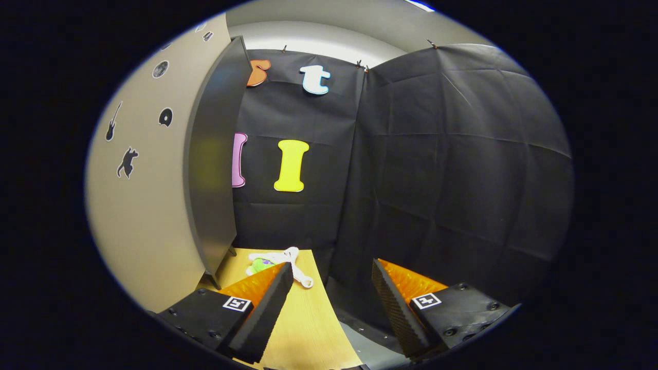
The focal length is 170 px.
* **sensor-to-black cloth wall near x=452, y=169 distance (millimeters):** 459
* **sensor-to-cabinet door near x=211, y=164 distance (millimeters):** 374
* **sensor-to-pixel x=416, y=193 distance (millimeters):** 596
* **sensor-to-pixel x=201, y=139 distance (millimeters):** 296
